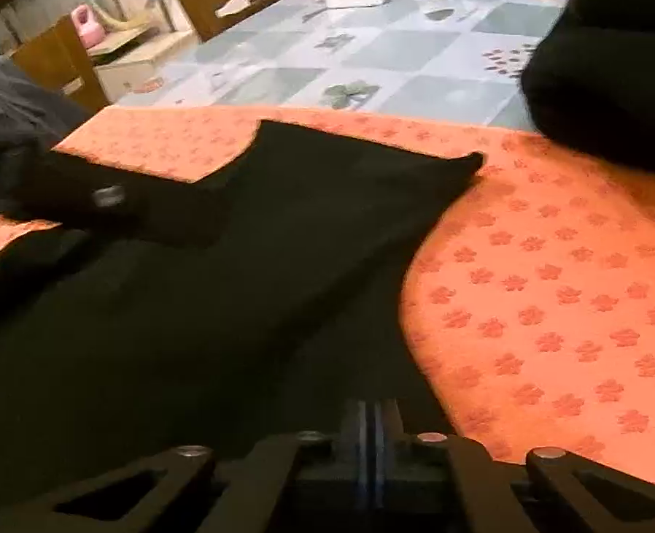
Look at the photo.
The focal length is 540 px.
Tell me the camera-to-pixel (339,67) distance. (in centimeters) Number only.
51.5
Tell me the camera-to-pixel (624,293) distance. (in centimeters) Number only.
22.9
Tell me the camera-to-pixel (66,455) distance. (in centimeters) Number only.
24.1
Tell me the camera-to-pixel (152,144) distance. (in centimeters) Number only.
50.0
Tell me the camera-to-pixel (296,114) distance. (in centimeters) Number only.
45.2
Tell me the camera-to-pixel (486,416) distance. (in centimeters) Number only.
20.8
